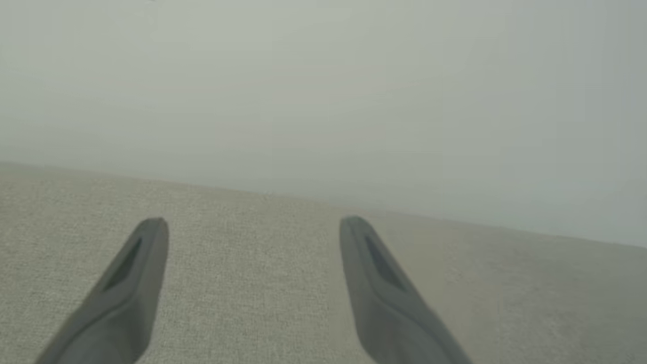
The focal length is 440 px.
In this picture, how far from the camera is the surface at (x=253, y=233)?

~40.2 cm

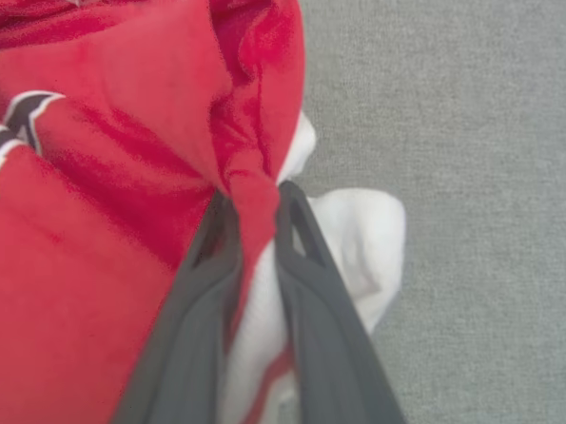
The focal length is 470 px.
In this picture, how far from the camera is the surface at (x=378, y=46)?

~21.1 cm

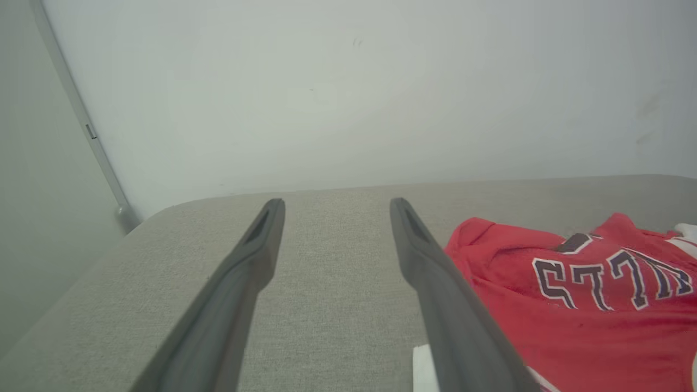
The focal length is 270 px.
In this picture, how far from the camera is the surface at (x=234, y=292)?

~6.7 cm

